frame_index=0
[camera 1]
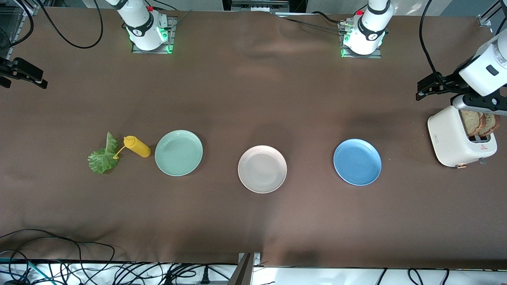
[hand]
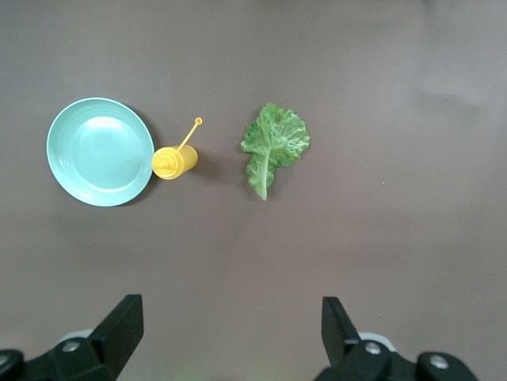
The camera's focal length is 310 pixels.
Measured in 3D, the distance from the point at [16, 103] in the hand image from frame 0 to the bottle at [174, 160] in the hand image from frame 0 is 37.7 centimetres.
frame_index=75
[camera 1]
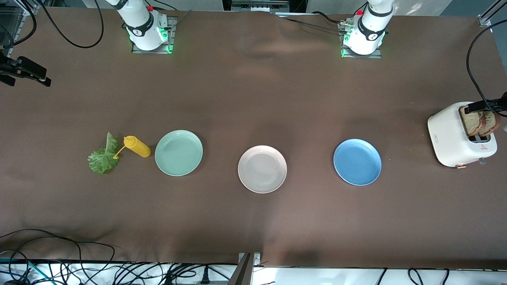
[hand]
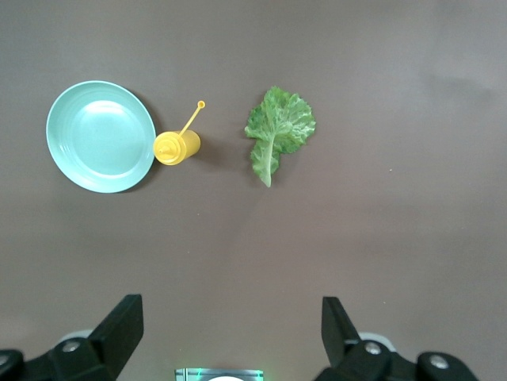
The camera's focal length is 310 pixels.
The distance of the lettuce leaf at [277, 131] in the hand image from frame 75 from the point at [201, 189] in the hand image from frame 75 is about 18.3 centimetres.
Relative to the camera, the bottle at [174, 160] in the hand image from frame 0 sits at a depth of 43.9 centimetres.
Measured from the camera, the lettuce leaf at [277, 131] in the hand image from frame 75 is 54.9 centimetres away.
